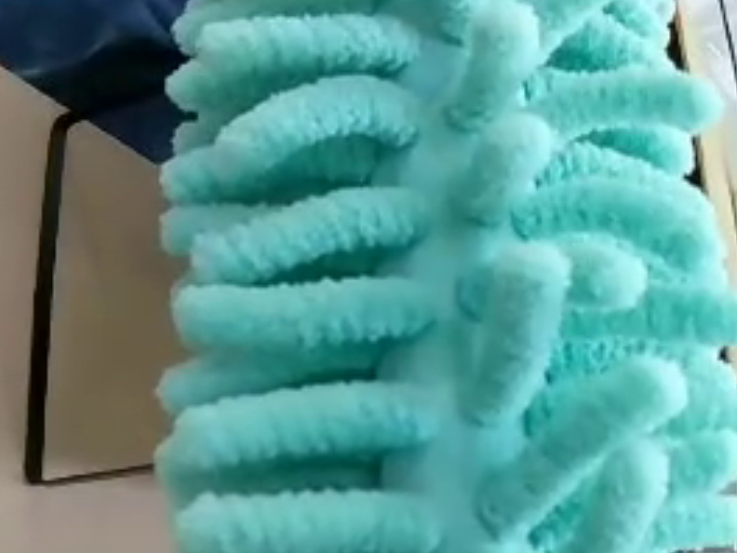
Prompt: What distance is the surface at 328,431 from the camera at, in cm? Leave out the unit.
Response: 9.5

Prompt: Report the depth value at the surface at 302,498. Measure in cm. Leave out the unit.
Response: 9.3

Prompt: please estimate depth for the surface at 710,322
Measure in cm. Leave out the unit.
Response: 10.4

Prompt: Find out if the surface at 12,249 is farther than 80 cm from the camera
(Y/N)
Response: N.

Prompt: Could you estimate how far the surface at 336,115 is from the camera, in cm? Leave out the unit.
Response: 10.4

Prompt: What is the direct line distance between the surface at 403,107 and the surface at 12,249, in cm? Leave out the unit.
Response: 49.2

